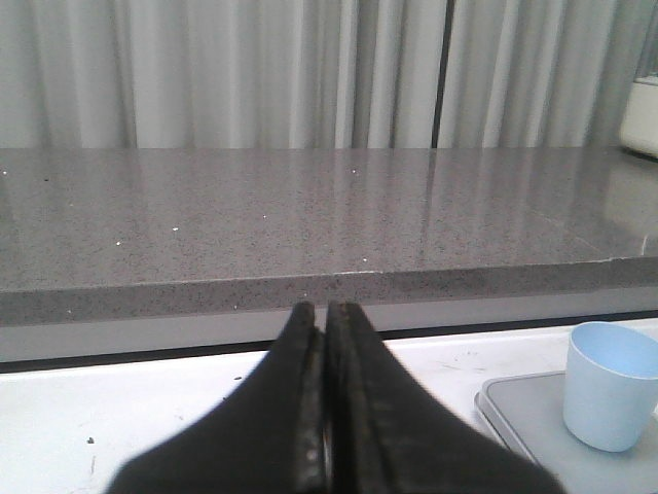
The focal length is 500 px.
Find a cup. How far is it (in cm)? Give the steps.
Position in the image: (611, 381)
Edges: (607, 450), (615, 324)
Size in the image = √((615 - 607)² + (450 - 324)²) = 126 px
Real size ≈ 10.1 cm
Depth = focal length · real size / size in the image = 500 · 10.1 / 126 = 40.1 cm
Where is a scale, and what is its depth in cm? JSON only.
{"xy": [519, 407], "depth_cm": 45.7}
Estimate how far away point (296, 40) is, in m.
1.046
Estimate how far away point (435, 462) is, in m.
0.061
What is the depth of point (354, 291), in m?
0.577
